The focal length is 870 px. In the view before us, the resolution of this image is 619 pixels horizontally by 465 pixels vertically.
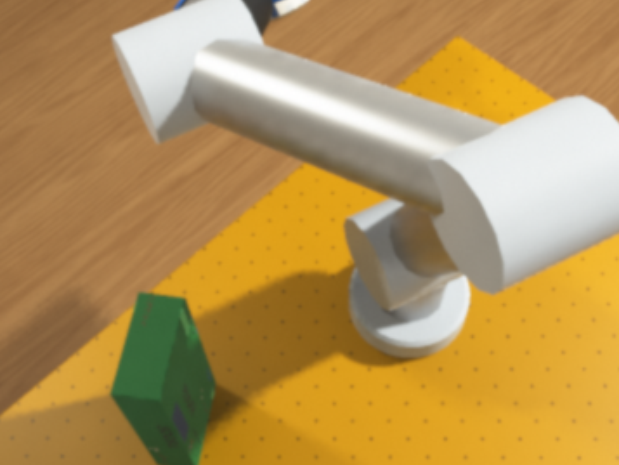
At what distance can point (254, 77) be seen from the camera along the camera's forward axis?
614 millimetres

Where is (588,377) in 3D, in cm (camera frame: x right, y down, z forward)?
(27.2, 14.1, 85.5)

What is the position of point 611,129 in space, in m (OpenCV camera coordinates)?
(0.175, -0.060, 0.509)

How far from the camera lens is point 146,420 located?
70.4 cm

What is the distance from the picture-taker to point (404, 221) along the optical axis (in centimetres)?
69.9

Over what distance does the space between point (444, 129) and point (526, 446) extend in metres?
0.40

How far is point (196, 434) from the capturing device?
0.80 m

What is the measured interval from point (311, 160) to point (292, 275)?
1.088 feet

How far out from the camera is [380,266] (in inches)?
29.17

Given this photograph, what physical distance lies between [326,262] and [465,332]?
162mm

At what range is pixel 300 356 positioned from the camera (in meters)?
0.88

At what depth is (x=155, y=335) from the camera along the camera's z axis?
0.68 metres

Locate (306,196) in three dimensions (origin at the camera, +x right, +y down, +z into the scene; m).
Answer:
(-0.004, -0.040, 0.973)

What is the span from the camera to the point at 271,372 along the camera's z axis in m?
0.87

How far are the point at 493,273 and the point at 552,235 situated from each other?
0.134 ft

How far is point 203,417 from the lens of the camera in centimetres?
82.2
